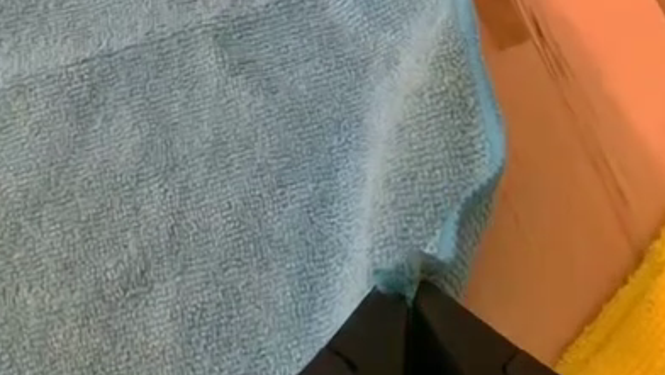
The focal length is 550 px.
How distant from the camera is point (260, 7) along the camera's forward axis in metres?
0.169

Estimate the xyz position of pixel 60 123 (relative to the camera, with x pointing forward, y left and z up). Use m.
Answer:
(0.160, 0.077, 0.018)

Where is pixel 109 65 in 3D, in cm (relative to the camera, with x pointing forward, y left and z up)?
(16.4, 6.4, 3.5)

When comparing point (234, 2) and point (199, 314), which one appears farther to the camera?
point (234, 2)

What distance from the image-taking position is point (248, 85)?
0.162 m

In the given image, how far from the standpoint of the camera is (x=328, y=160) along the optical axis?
0.154 meters

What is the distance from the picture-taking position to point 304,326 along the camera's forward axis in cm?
14.2

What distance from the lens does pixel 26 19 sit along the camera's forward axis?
0.555 feet

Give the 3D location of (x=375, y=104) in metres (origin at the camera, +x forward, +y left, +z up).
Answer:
(0.156, -0.012, 0.023)

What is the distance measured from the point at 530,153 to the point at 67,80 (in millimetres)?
138

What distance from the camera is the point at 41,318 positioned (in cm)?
14.7

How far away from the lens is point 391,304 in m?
0.090

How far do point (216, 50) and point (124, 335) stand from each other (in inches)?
3.31

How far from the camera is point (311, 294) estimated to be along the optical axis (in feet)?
0.474

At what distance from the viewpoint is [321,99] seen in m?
0.160

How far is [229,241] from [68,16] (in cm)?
8.5

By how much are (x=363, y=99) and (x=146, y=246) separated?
7.2 cm

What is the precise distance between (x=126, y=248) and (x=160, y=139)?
32mm

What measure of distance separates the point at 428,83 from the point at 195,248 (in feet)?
0.254

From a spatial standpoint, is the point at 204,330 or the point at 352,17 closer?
the point at 204,330

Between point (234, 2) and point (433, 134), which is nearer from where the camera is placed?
point (433, 134)
